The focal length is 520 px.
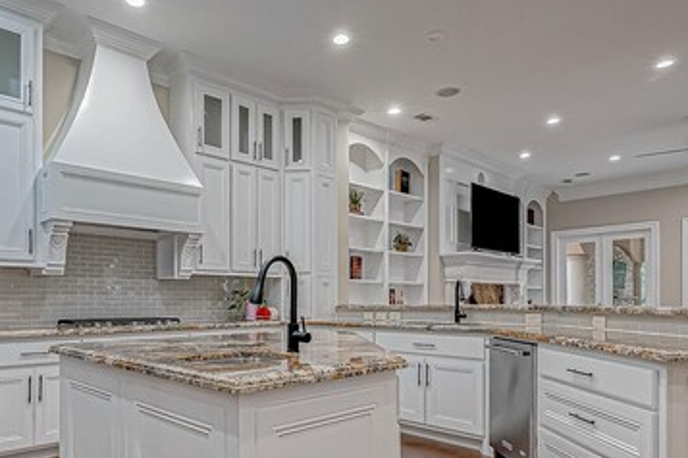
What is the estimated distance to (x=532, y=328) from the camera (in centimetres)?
351

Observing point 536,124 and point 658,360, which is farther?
point 536,124

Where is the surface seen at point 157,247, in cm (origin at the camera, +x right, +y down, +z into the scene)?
(-166, 17, 444)

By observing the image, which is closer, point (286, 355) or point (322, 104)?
point (286, 355)

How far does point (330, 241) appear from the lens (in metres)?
5.33

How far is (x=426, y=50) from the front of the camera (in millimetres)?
4542

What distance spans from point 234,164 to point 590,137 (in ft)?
14.9

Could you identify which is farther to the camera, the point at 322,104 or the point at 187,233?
the point at 322,104

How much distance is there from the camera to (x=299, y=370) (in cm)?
148

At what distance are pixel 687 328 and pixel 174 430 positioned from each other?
7.81ft

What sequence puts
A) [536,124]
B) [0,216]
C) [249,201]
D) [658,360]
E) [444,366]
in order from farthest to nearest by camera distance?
[536,124] > [249,201] > [444,366] > [0,216] > [658,360]

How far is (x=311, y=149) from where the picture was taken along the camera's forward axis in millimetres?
5312

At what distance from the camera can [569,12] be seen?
4.04 m

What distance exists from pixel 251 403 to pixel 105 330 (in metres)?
2.60

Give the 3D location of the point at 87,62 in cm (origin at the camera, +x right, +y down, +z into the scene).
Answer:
(-200, -127, 398)

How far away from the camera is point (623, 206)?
362 inches

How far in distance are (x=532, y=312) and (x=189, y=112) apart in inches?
123

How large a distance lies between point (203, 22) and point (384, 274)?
350cm

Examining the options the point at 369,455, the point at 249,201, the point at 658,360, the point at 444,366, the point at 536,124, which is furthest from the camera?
the point at 536,124

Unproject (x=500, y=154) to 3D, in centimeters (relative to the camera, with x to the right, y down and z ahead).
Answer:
(207, -96, 777)

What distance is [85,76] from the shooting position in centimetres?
394

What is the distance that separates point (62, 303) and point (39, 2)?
6.95 ft

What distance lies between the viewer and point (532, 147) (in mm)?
7442
